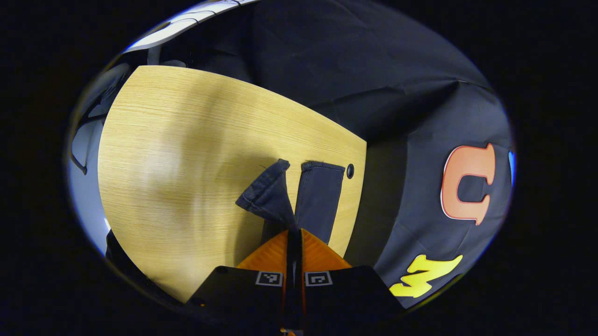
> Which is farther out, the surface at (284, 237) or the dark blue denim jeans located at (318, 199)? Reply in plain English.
Looks like the dark blue denim jeans located at (318, 199).
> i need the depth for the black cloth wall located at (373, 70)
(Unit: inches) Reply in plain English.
14.5 in.
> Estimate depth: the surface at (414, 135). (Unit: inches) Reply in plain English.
It's roughly 14.2 in from the lens.
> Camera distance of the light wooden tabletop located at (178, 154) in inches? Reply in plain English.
It's 6.5 in away.
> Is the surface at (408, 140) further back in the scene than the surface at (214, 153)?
Yes.
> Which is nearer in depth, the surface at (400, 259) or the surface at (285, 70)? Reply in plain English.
The surface at (400, 259) is nearer the lens.
